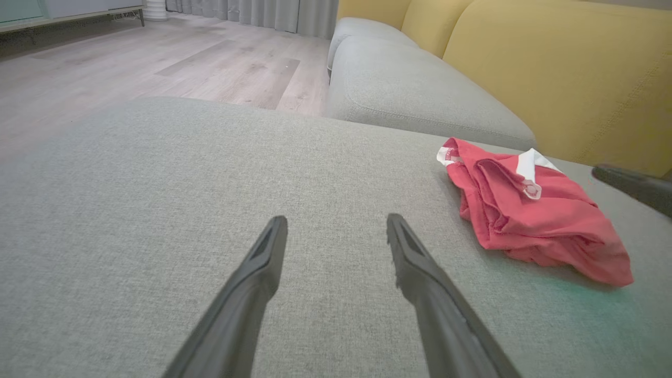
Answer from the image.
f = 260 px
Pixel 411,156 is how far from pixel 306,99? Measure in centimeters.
131.2 centimetres.
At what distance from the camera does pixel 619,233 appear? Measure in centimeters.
28.9 centimetres.
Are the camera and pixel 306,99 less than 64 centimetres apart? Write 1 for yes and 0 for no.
0
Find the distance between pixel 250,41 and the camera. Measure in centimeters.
248.6 centimetres.
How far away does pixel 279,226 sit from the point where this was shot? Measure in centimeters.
9.7 centimetres.
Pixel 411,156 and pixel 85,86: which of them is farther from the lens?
Pixel 85,86.
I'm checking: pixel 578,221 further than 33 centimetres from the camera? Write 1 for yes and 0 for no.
0
